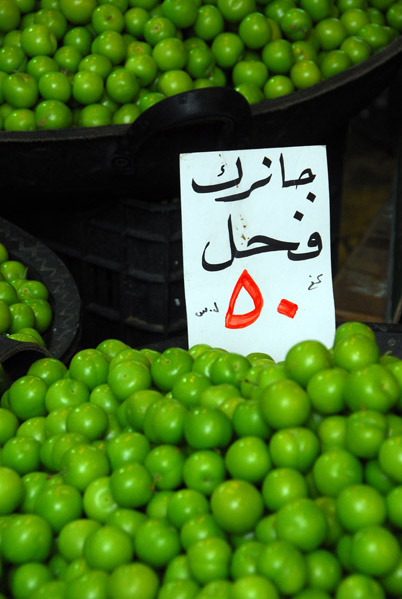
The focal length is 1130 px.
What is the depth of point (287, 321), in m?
0.832
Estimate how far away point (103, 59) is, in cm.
111.4
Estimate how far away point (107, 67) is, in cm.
111.5
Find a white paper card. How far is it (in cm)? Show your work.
Position in the image: (258, 248)
Edge pixels: (252, 150), (264, 351)
Size in the image = sqrt((264 - 252)^2 + (351 - 150)^2) = 201 px
Physical size ≈ 14.8 cm
Distance from the camera = focal length * physical size / size in the image = 1130 * 14.8 / 201 = 83.2 cm
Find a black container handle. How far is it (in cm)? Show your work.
Position in the image: (191, 113)
Edge pixels: (129, 127), (246, 101)
Size in the image = sqrt((246 - 129)^2 + (127 - 101)^2) = 120 px
Physical size ≈ 10.4 cm
Distance from the camera = focal length * physical size / size in the image = 1130 * 10.4 / 120 = 97.9 cm
